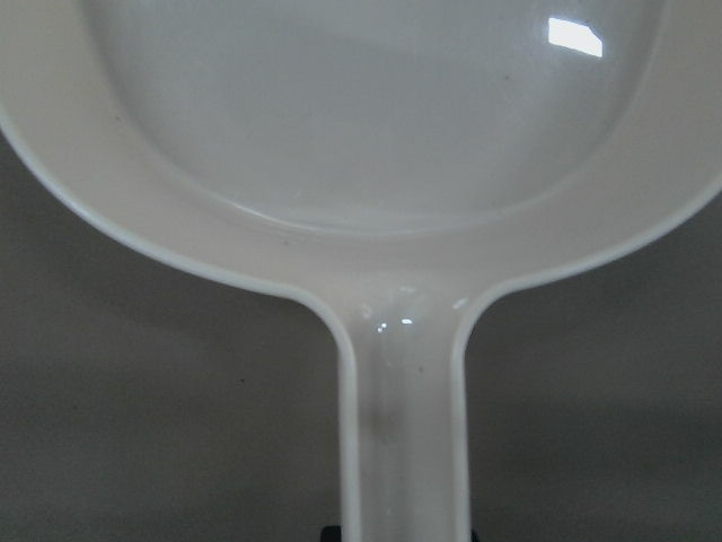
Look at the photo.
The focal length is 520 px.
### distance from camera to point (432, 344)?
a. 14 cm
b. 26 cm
a.

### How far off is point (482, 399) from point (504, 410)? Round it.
1 cm

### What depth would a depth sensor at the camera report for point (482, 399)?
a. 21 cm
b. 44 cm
a.

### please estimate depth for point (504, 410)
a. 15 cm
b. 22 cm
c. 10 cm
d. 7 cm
b.

